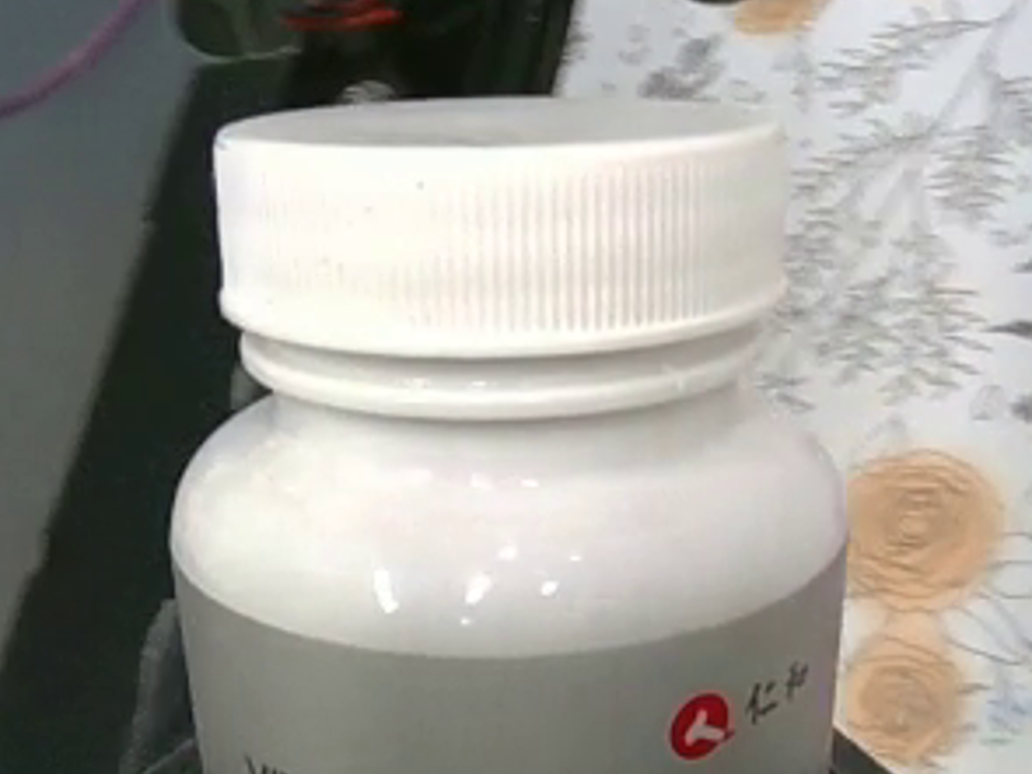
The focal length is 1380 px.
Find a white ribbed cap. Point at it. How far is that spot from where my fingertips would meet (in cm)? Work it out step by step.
Where the fingertips would meet: at (527, 735), depth ~ 14.9 cm
White ribbed cap: at (418, 225), depth ~ 7.9 cm
Forward = object depth - fingertip depth = 7.9 - 14.9 = -7.0 cm
Right of the fingertips ~ -0.6 cm
Down from the fingertips ~ -3.8 cm
Total distance = sqrt(forward**2 + right**2 + down**2) = sqrt((-7.0)**2 + (-0.6)**2 + (-3.8)**2) = 8.0 cm
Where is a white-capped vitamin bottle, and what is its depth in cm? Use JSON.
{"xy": [512, 558], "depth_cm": 8.4}
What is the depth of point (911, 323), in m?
0.335
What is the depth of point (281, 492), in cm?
8.9
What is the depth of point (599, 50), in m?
0.408
